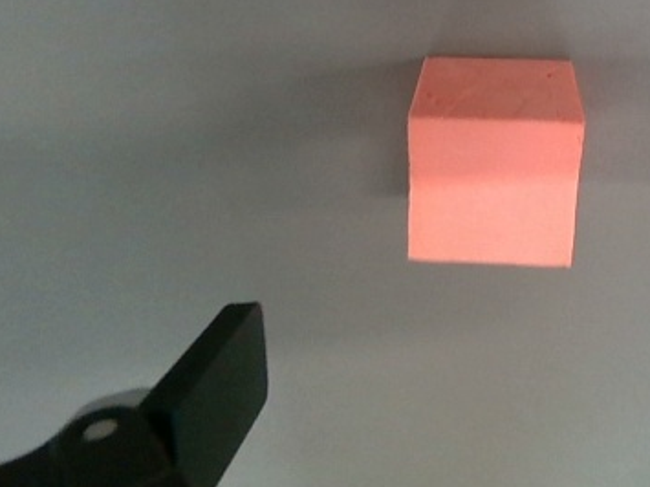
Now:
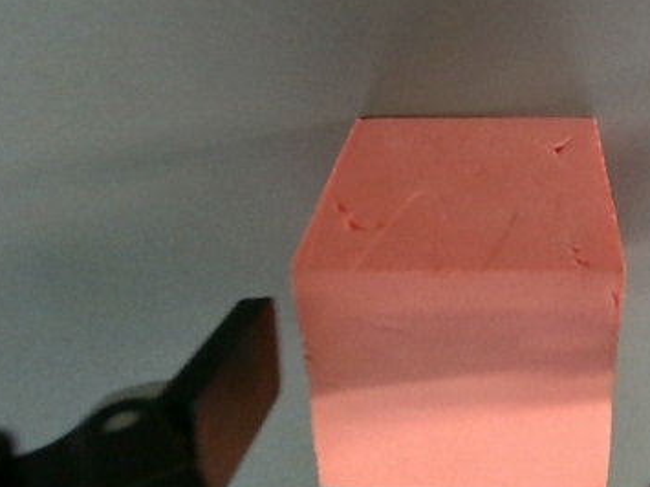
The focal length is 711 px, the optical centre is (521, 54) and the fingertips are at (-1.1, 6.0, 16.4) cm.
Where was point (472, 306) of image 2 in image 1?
[504, 139]
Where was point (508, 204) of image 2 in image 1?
[521, 95]
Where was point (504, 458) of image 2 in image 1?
[515, 234]
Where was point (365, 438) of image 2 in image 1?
[438, 221]
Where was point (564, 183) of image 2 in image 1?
[552, 88]
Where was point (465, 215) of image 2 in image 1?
[498, 99]
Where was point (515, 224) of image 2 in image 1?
[526, 103]
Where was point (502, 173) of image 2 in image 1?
[517, 83]
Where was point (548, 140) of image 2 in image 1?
[542, 70]
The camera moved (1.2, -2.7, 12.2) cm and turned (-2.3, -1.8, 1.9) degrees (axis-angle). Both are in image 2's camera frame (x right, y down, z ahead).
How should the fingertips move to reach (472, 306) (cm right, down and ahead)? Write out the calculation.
In image 1: (504, 139)
Lens distortion: small
Corrected for the turn = (504, 139) rotated by (2.3, 1.8, -1.9) degrees = (529, 110)
Shift in y = 110 - 306 = -196 px
Pixels from centre = 110 - 54 = 56 px
Depth = (focal length × move down - pixels from centre × move ahead) / shift = (711 × (-2.7) - 56 × 12.2) / (-196) = (-1919.7 - 683.2) / (-196) = -2602.9 / (-196) = 13.3 cm
Right of the camera = (x - centre x) × depth / focal length = (472 - 521) × 13.3 / 711 = -0.9 cm
Down from the camera = (y - centre y) × depth / focal length = (306 - 54) × 13.3 / 711 = 4.7 cm
From the fingertips = (right, down, depth) - fingertips = (-0.9, 4.7, 13.3) - (-1.1, 6.0, 16.4) = (0.2, -1.3, -3.1) cm
If I closed now, would that point be between the fingertips? maybe
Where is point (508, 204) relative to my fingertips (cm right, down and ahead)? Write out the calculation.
In image 1: (521, 95)
Lens distortion: small
Corrected for the turn = (521, 95) rotated by (2.3, 1.8, -1.9) degrees = (544, 66)
Shift in y = 66 - 204 = -138 px
Pixels from centre = 66 - 54 = 12 px
Depth = (focal length × move down - pixels from centre × move ahead) / shift = (711 × (-2.7) - 12 × 12.2) / (-138) = (-1919.7 - 146.4) / (-138) = -2066.1 / (-138) = 15.0 cm
Right of the camera = (x - centre x) × depth / focal length = (508 - 521) × 15.0 / 711 = -0.3 cm
Down from the camera = (y - centre y) × depth / focal length = (204 - 54) × 15.0 / 711 = 3.2 cm
From the fingertips = (right, down, depth) - fingertips = (-0.3, 3.2, 15.0) - (-1.1, 6.0, 16.4) = (0.8, -2.8, -1.4) cm
If I closed now, would that point be between the fingertips? no
